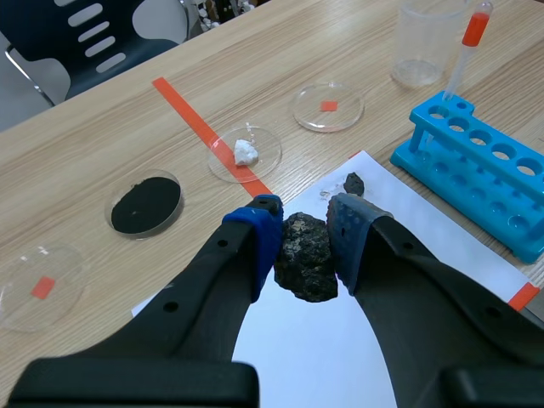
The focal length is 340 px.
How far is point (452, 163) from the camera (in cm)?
34.0
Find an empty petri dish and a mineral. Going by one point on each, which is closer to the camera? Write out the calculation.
Empty petri dish: pixel (42, 284), depth ≈ 34.3 cm
Mineral: pixel (306, 267), depth ≈ 13.4 cm
Depths: 13.4 < 34.3
Closer to the camera: mineral
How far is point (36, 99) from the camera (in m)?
0.898
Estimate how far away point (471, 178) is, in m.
0.328
